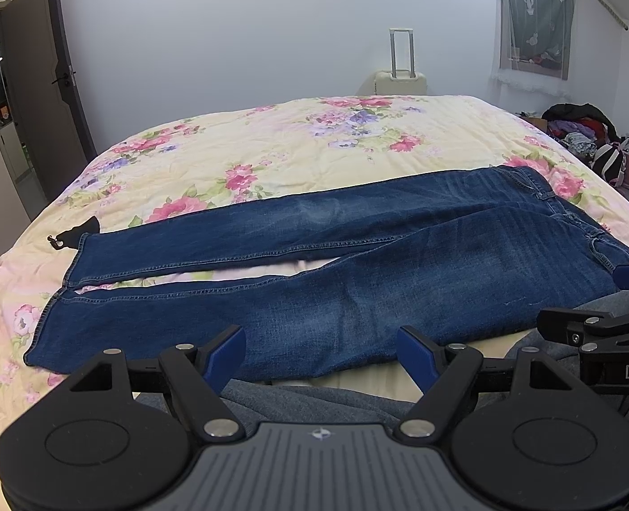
Pixel (445, 469) is at a depth of 47 mm.
Pixel (300, 376) is at a depth of 352 mm.
Pixel (446, 82) is at a depth of 2142 mm.
Pixel (244, 91) is at a depth of 2138 mm.
Pixel (518, 228) is at a depth of 453 mm.
